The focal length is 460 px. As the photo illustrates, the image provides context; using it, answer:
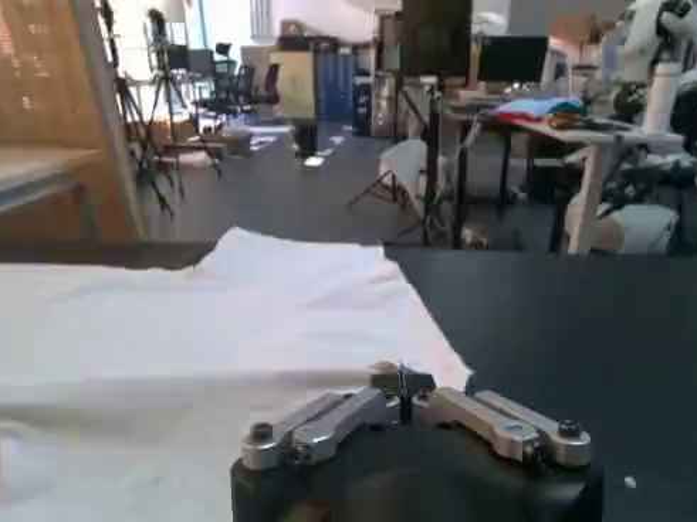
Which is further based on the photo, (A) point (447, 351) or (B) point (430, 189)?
(B) point (430, 189)

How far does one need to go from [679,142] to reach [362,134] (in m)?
5.602

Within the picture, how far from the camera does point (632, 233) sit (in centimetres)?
249.4

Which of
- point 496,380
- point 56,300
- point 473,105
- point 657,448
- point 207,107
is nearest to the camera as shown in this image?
point 657,448

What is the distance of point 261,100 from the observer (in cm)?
662.6

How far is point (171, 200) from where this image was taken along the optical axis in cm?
370.7

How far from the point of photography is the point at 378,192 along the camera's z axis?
3.773m

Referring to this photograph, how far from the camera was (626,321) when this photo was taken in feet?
1.244

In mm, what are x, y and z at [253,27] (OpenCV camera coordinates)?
(-1263, -3117, 6276)

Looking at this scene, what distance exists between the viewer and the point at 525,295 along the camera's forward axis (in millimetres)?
423

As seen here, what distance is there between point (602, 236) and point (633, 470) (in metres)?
2.677

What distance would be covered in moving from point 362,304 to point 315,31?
287.03 inches

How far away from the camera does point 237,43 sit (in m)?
6.189

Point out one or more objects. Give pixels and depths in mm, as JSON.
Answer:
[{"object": "shirt", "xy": [135, 326], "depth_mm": 386}, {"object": "fabric", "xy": [364, 329], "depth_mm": 368}]

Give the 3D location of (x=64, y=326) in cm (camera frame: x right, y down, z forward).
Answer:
(-23.0, 5.4, 38.7)

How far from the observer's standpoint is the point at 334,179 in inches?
167.36

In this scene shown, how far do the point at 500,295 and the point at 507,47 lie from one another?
377.2cm

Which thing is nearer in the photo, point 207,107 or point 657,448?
point 657,448
